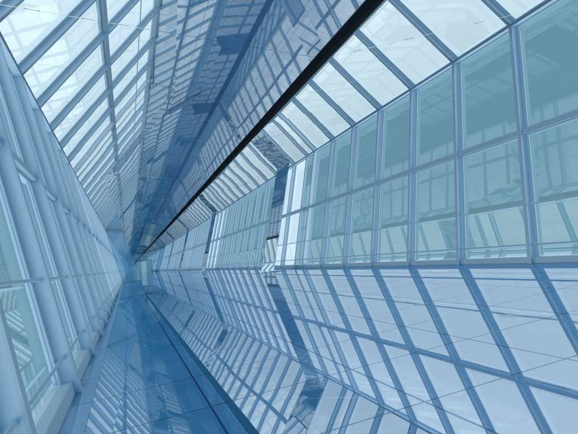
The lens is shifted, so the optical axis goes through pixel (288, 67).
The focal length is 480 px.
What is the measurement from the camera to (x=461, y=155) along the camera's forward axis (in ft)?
35.0

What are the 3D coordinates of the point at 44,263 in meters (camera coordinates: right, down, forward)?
(-2.20, 1.76, 4.30)

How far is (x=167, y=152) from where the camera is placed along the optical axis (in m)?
13.9

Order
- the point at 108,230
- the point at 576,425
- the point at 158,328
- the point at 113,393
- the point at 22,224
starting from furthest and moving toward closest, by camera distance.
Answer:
the point at 108,230
the point at 158,328
the point at 22,224
the point at 113,393
the point at 576,425

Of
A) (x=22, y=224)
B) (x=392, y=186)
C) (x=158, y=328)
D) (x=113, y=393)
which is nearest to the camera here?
(x=113, y=393)

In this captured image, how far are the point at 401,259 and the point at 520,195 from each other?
565 inches

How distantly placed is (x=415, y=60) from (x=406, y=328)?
6.32 m

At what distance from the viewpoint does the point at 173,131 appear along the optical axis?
11.7m

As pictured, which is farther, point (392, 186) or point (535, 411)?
point (392, 186)

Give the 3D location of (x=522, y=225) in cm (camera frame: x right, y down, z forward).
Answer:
(1994, 1342, 4083)

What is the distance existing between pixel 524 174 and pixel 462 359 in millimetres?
6244

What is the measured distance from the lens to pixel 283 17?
6402mm

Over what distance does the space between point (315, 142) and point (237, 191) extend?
36.2 feet

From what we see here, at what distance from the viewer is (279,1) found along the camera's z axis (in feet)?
19.8

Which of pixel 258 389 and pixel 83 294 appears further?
pixel 83 294

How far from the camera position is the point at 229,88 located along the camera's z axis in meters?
8.90

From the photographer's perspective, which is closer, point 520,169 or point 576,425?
point 576,425

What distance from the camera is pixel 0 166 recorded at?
4.49 m

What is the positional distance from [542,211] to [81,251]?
42803 mm

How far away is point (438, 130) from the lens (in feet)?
140

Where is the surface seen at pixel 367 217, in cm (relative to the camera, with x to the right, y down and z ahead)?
(589, 1124, 3599)

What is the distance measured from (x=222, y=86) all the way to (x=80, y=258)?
15.2ft

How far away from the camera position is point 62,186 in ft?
32.8
